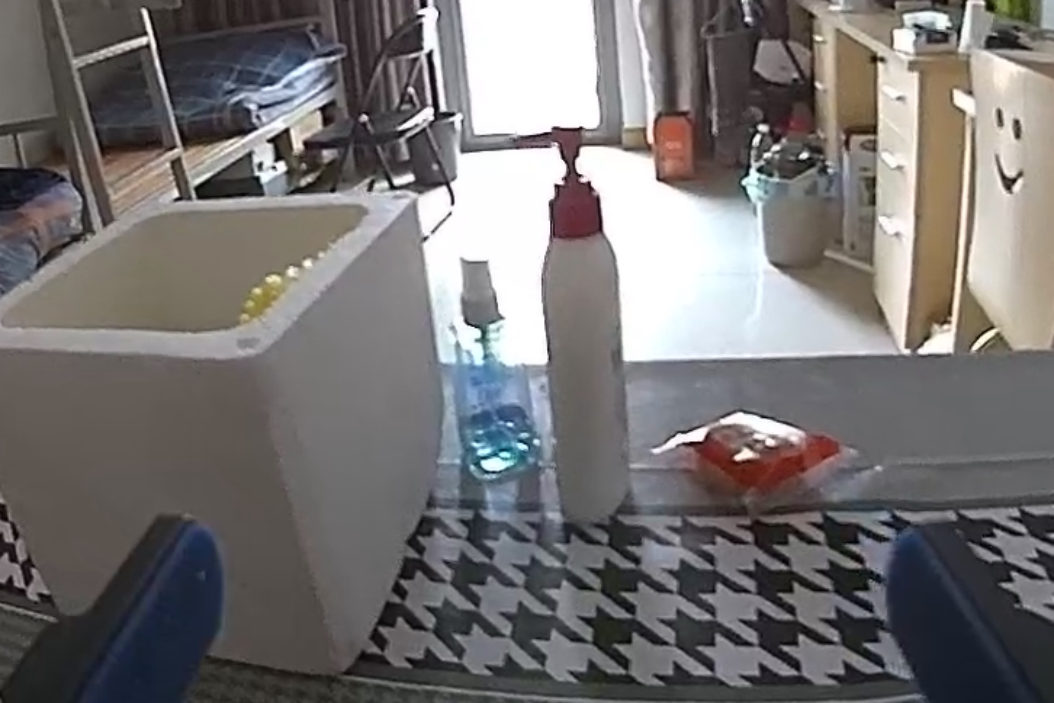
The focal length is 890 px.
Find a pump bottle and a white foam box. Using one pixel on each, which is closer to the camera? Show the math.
Pump bottle: pixel (588, 339), depth ≈ 41.0 cm
White foam box: pixel (218, 426), depth ≈ 30.1 cm
Compare the depths: 30.1 < 41.0
Answer: white foam box
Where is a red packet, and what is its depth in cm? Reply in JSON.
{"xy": [755, 455], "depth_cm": 44.7}
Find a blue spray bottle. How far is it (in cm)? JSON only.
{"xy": [494, 382], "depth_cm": 47.4}
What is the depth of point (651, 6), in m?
3.650
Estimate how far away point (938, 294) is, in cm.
187.8
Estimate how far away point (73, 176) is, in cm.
197.6
